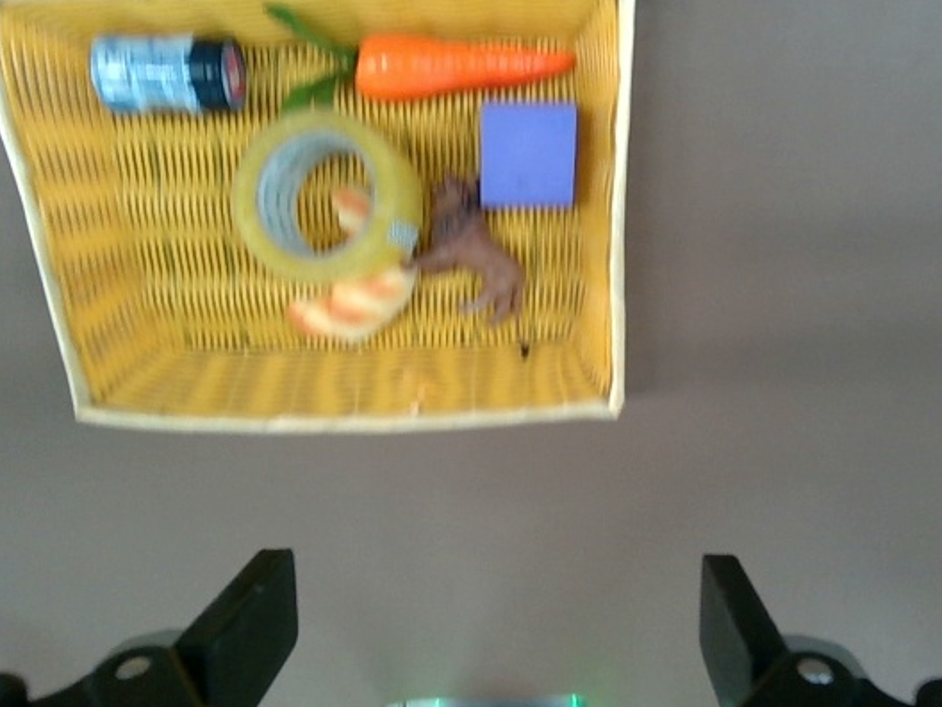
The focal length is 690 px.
To get the tape out of the picture by the longest sideways route, do I slide it right or left?
Right

To guide a person at the camera from the tape to the purple block near (528,138), do I say go left or right?
Right

